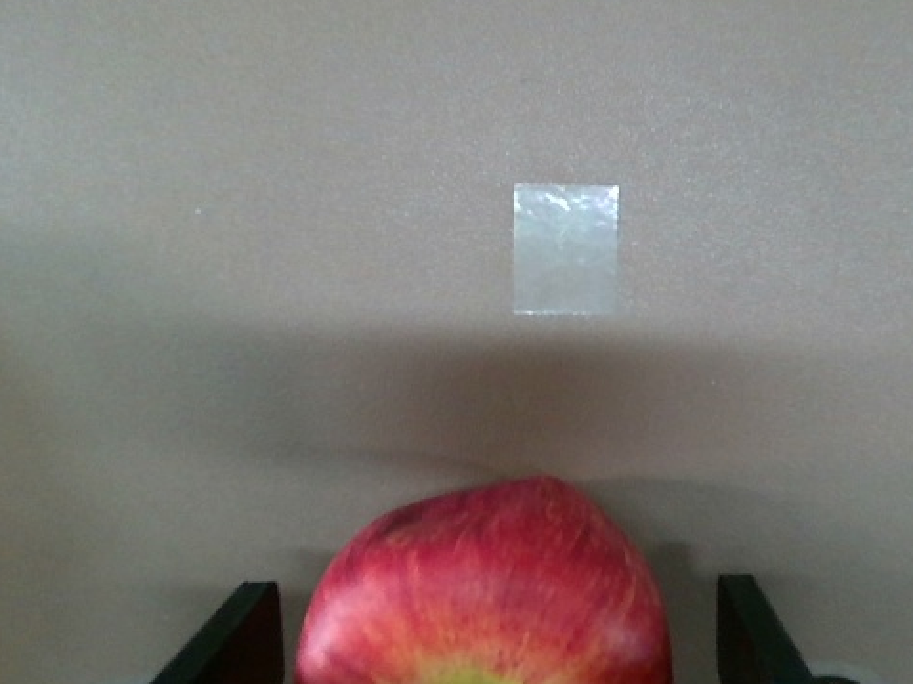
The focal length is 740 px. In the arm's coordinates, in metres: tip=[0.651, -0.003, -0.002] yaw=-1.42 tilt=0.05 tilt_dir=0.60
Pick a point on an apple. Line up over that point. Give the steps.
Apple: pixel (488, 627)
Where the gripper would land: (503, 595)
Gap right in the image: about 0.001 m
Gap up in the image: about 0.013 m (as if seen from straight overhead; perspective puts the point's pixel below the landing spot)
Image right, in the arm's axes = (cos(yaw), sin(yaw)) = (cos(-1.42), sin(-1.42)) = (0.150, -0.989)
Image up, in the arm's axes = (-sin(yaw), cos(yaw)) = (0.989, 0.150)
Move = gap right * image right + gap up * image up = 0.001 * (0.150, -0.989) + 0.013 * (0.989, 0.150) = (0.013, 0.001) m
New position = tip + move = (0.651, -0.003) + (0.013, 0.001) = (0.664, -0.002) m
Distance to move = sqrt(0.013^2 + 0.001^2) = 0.013 m
Already lined up (within 0.02 m)? 0.013 < 0.02, so yes
